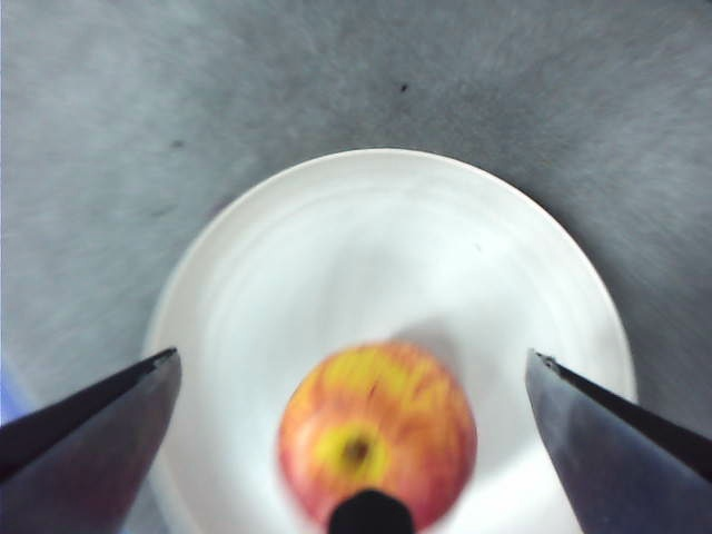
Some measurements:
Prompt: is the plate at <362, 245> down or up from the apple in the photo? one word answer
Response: up

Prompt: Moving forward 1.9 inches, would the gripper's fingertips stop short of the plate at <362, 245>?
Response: Yes

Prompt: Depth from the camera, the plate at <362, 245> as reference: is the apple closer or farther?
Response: closer

